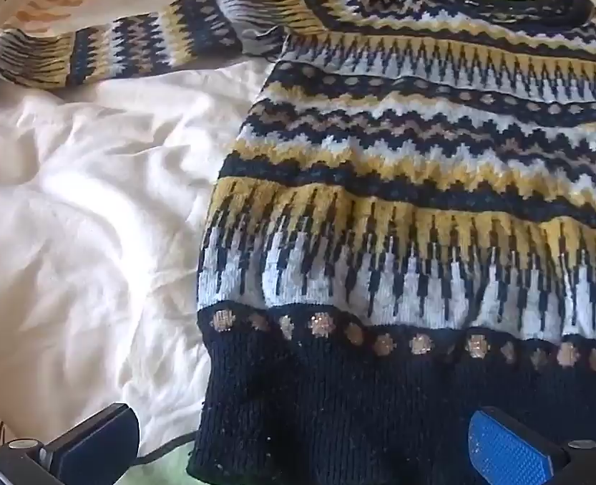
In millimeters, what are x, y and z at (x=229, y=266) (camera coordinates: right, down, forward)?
(-31, 11, 241)

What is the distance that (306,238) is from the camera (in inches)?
9.77

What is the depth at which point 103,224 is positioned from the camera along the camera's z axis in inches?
10.85

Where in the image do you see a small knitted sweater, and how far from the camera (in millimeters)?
(490, 184), 287 millimeters

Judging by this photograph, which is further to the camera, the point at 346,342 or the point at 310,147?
the point at 310,147

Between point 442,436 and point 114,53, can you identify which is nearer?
point 442,436

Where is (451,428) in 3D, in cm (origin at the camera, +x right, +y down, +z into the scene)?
(5.9, 7.1, 19.1)

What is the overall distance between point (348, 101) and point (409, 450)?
0.772ft

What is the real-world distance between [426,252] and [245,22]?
0.883ft

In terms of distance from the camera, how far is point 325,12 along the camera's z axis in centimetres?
45.4

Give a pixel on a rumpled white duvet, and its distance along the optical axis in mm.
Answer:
(23, 211), 281 mm

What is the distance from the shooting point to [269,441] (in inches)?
7.28

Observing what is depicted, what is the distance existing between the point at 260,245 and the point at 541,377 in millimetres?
141

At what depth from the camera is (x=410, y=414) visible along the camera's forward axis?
7.72 inches

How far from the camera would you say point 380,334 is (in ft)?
0.733

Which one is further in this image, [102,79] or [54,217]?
[102,79]

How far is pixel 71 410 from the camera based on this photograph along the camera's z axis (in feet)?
0.688

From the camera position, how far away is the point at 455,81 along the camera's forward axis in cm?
37.2

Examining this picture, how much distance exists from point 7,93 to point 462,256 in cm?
36.5
